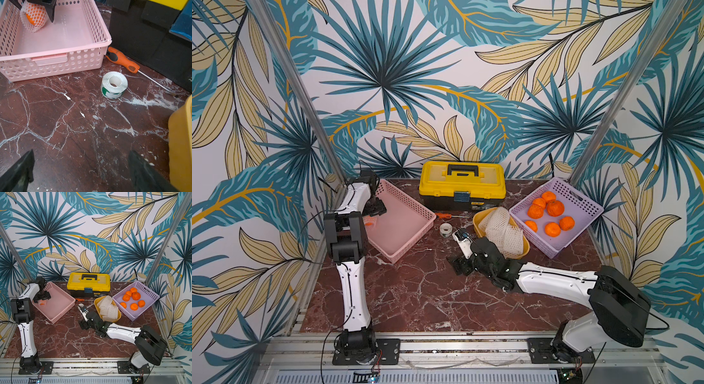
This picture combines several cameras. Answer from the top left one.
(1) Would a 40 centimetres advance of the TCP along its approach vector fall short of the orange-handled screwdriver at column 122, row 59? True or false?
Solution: false
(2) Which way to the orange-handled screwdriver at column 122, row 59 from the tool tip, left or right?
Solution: right
